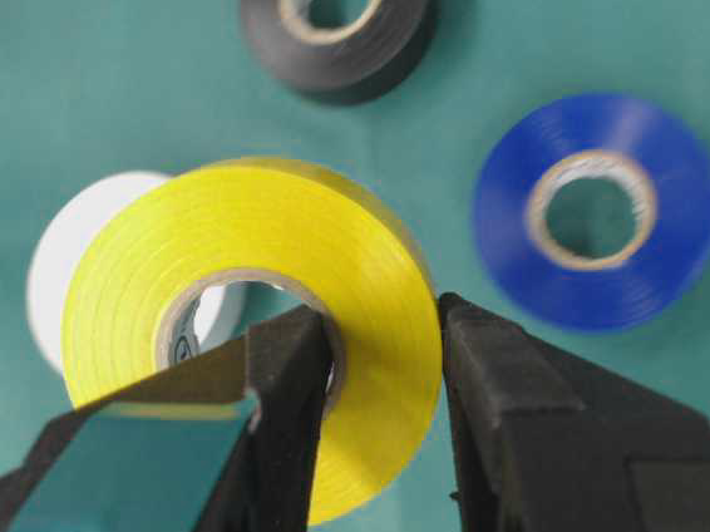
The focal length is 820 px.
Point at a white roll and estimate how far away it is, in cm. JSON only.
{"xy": [77, 223], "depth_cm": 29.1}
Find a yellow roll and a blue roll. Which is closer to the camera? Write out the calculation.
Yellow roll: pixel (249, 217), depth ≈ 13.8 cm
Blue roll: pixel (615, 136), depth ≈ 25.1 cm
Compare the depths: 13.8 < 25.1
Closer: yellow roll
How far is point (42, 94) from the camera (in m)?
0.327
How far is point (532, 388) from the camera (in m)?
0.100
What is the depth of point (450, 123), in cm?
28.4
